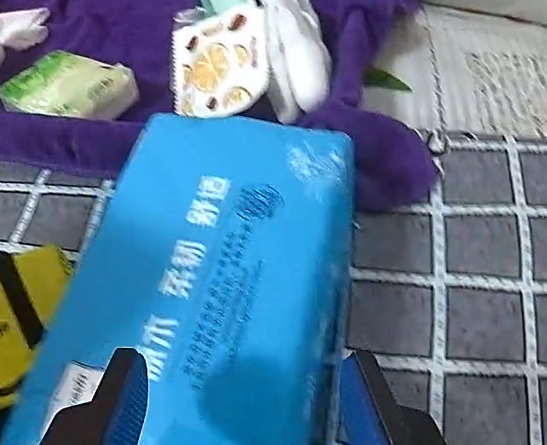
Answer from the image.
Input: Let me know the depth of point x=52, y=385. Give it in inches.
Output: 5.8
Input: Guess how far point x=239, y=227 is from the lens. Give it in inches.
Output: 6.9
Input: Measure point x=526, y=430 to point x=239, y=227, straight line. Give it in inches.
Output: 5.5
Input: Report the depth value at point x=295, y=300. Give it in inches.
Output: 6.3
